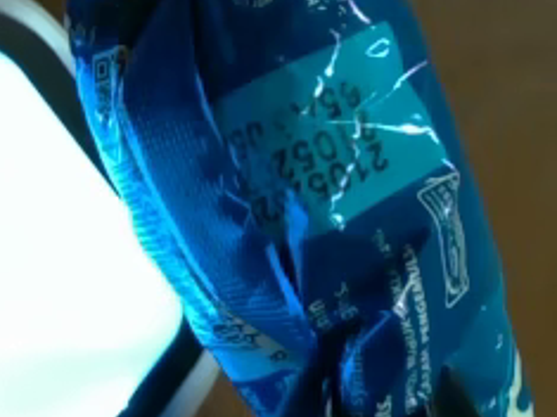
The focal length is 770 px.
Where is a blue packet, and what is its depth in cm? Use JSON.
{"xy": [276, 133], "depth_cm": 8.4}
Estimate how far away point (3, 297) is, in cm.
11.3
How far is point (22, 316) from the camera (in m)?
0.115
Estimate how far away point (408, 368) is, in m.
0.082
